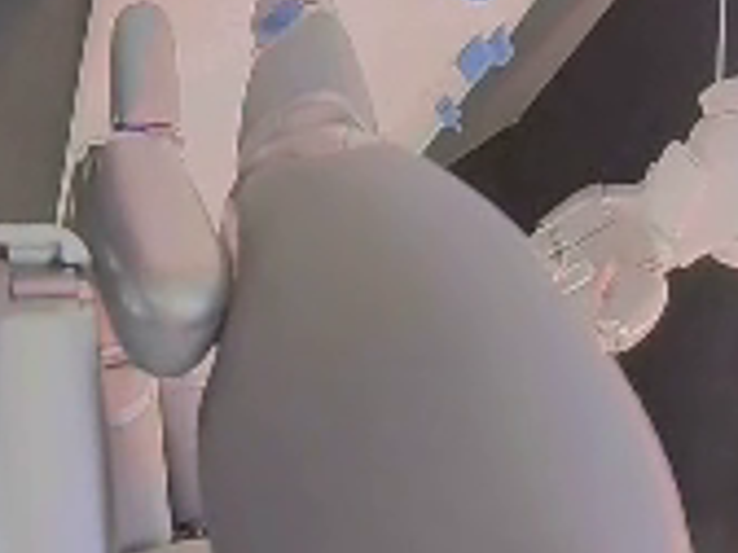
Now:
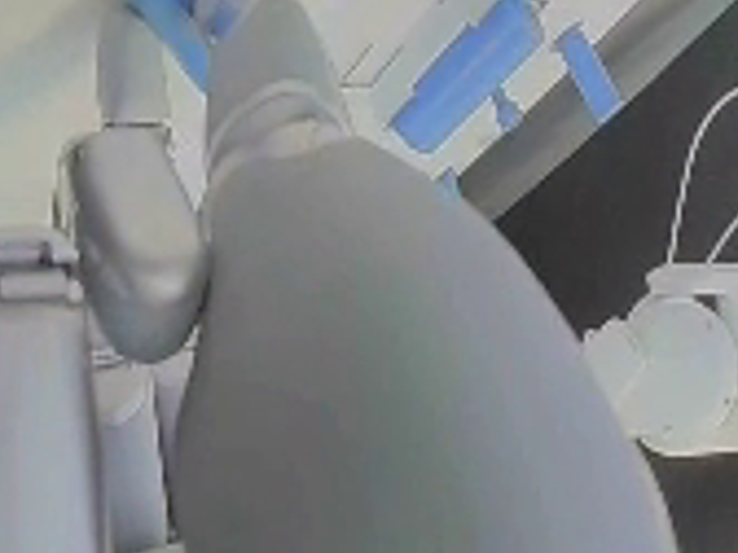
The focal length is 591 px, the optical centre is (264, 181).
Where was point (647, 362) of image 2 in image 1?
[709, 177]
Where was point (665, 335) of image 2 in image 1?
[724, 149]
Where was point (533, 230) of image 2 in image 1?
[595, 68]
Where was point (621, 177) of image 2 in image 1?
[664, 6]
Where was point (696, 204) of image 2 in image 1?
out of view
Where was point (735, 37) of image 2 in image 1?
out of view
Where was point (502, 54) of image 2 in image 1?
out of view
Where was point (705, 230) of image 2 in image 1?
out of view
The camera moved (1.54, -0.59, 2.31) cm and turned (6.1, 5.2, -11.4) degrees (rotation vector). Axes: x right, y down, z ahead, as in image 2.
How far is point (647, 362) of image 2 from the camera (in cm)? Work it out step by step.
In image 1: (709, 177)
Lens distortion: too large to triangulate
Depth by eye ≈ 34.9 cm
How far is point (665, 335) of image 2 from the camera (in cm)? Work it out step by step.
In image 1: (724, 149)
Lens distortion: too large to triangulate
Depth by eye ≈ 34.8 cm
